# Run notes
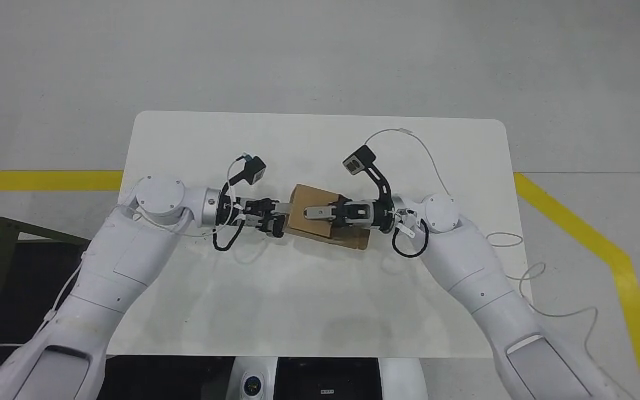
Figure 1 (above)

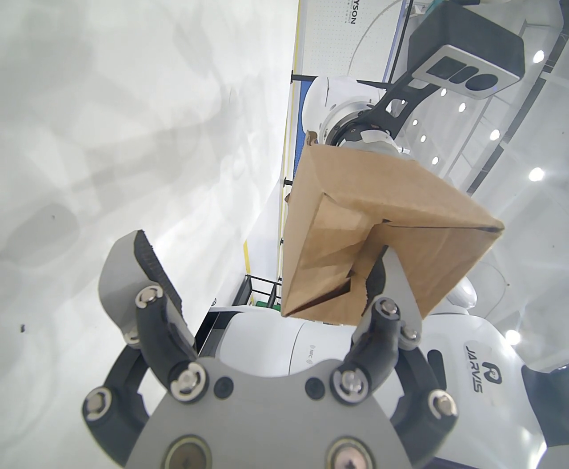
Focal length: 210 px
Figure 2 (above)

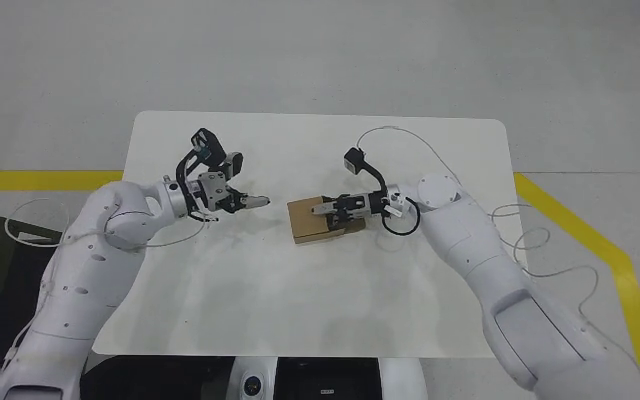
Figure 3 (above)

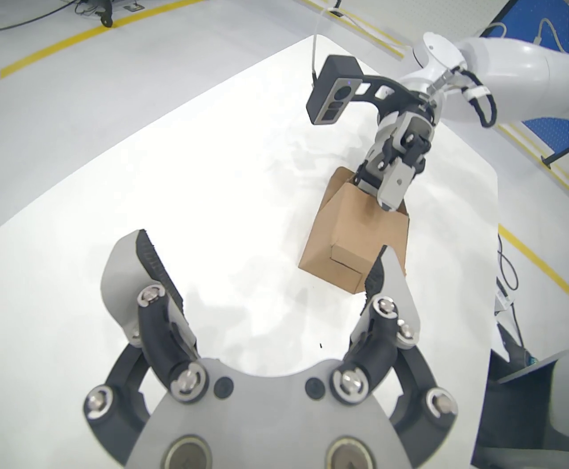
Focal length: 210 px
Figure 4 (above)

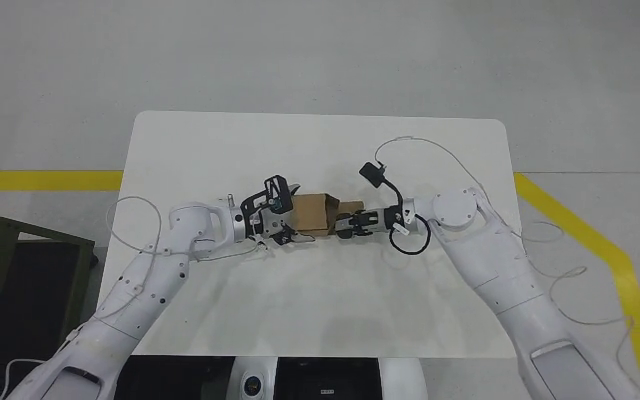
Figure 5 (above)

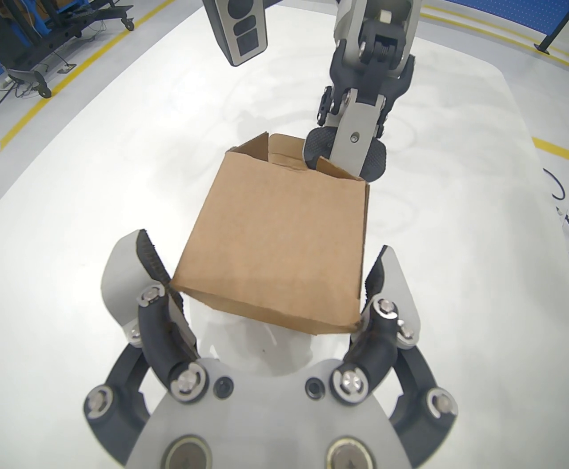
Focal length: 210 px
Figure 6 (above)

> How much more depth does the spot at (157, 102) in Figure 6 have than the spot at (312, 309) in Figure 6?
The spot at (157, 102) in Figure 6 is farther by 17.1 cm.
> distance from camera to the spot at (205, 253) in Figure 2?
Looks like 31.1 cm.
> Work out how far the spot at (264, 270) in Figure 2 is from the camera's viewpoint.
About 344.2 cm from the camera.
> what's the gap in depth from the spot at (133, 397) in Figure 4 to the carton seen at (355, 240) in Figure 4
13.1 cm more distance.
